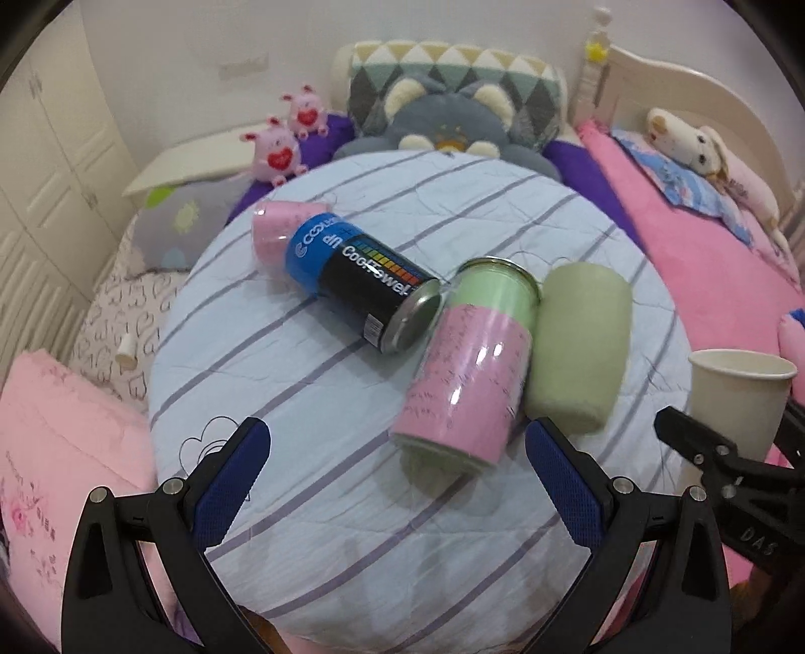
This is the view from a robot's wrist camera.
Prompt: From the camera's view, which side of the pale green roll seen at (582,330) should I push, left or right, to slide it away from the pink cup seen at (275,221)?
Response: left

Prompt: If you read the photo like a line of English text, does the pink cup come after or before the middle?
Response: before

